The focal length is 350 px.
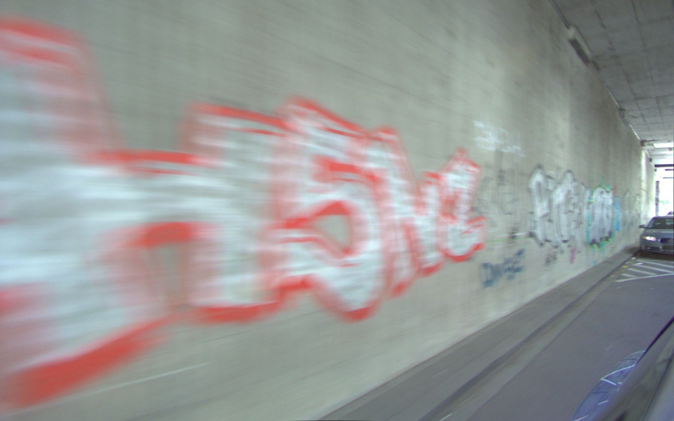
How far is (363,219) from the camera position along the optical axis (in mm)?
2620

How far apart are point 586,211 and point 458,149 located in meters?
6.32

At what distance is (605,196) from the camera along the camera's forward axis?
31.9ft

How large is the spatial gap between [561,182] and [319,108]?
20.0 feet

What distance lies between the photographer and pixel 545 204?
5.63m

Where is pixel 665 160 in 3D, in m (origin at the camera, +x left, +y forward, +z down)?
(-25.76, 27.00, -3.46)

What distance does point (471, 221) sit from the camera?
12.9 ft

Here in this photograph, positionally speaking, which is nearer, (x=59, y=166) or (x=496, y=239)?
(x=59, y=166)

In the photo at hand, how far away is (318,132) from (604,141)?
10.7m

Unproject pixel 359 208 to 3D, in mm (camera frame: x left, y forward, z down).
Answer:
(-200, 2589, 18)

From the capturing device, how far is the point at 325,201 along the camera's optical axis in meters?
2.35

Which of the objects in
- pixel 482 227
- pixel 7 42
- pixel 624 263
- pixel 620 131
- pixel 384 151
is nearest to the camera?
pixel 7 42

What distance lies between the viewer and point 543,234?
5781 millimetres

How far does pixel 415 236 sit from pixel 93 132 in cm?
246

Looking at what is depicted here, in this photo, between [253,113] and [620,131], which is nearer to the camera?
[253,113]

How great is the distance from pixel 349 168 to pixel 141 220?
1407mm

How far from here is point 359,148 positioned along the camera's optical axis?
2621 mm

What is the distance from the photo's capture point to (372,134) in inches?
107

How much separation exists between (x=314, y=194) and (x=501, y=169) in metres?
3.20

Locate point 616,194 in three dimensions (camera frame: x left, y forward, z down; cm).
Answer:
(-917, 1126, -36)

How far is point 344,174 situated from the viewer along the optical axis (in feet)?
8.19

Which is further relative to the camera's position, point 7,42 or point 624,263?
point 624,263

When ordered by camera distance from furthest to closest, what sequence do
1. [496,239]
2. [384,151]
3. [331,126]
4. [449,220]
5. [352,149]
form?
[496,239] > [449,220] > [384,151] > [352,149] > [331,126]
